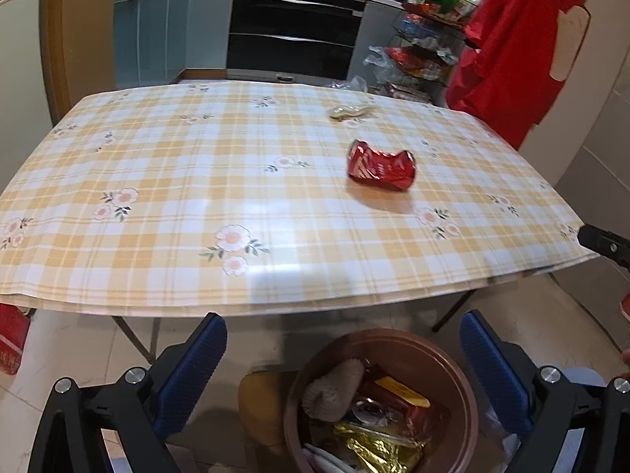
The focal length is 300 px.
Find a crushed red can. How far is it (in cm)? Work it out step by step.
Location: (382, 169)
Edges: (347, 159), (415, 174)
Apparent size = sqrt((415 - 347)^2 + (174 - 159)^2) = 70 px
True size ≈ 9.8 cm
Distance from the camera = focal length * true size / apparent size = 300 * 9.8 / 70 = 42.0 cm
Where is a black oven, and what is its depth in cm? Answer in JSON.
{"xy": [295, 25], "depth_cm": 167.6}
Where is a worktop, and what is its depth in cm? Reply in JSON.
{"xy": [175, 179], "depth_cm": 35.5}
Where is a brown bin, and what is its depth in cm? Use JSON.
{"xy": [463, 429], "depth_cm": 31.8}
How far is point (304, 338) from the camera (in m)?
0.756
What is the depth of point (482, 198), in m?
0.493
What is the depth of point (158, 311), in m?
0.237
